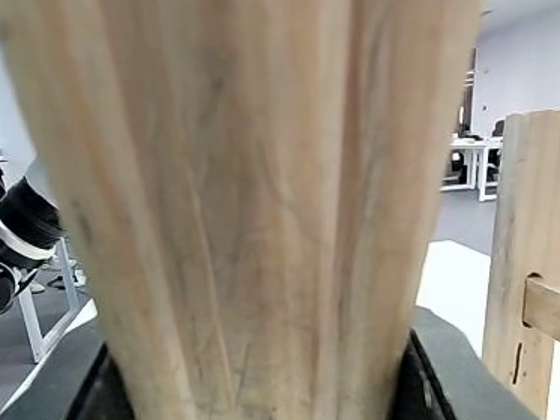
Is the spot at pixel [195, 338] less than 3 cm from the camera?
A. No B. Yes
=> A
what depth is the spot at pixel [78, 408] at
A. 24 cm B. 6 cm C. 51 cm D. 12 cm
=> B
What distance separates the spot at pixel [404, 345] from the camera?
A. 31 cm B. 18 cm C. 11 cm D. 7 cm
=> D
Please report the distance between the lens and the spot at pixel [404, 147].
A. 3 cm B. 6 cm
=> B
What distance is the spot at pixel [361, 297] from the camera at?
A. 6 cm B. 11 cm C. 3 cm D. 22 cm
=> A
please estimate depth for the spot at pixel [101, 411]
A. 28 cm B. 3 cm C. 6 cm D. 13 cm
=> C
